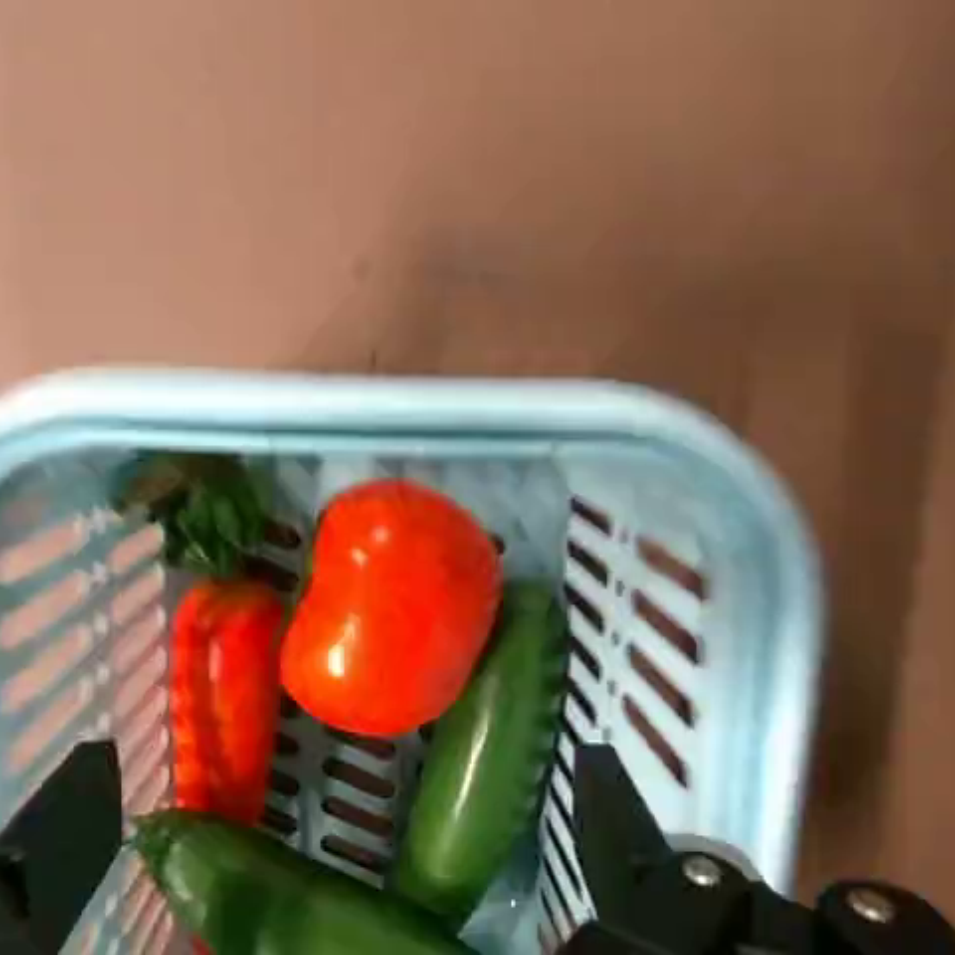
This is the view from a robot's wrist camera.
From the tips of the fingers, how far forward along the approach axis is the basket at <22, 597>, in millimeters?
41 millimeters.

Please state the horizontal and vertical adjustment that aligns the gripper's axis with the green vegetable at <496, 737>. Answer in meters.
Right 0.045 meters / down 0.054 meters.

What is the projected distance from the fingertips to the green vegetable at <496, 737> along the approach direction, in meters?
0.121 meters.

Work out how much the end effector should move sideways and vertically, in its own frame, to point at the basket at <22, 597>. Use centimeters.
Left 8.6 centimeters / up 2.0 centimeters.

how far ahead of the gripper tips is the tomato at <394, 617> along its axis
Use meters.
0.080 meters.

